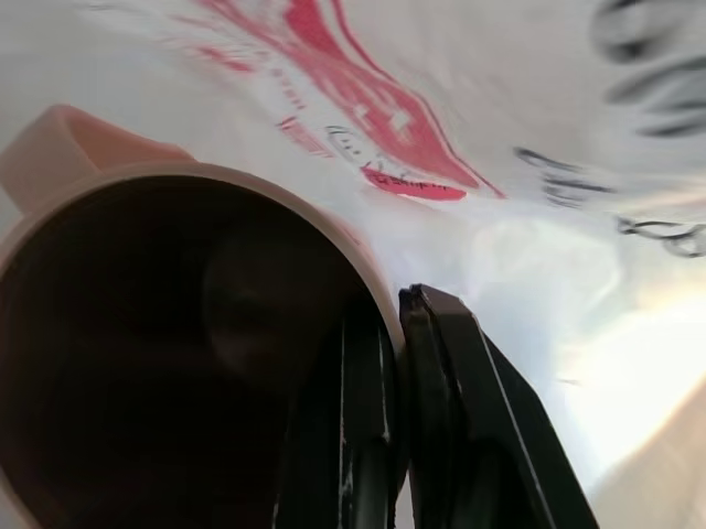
What distance separates the point at [482, 364] from the camera in centimeters? Leave out the unit.

6.7

how far away is the point at [534, 435] from the camera in this shot
Measure in centimeters. Leave out the unit.

6.0

Roughly how far is the point at [374, 400] from the point at [157, 181] in the actual scene in centimeters? Leave out the unit.

5.5

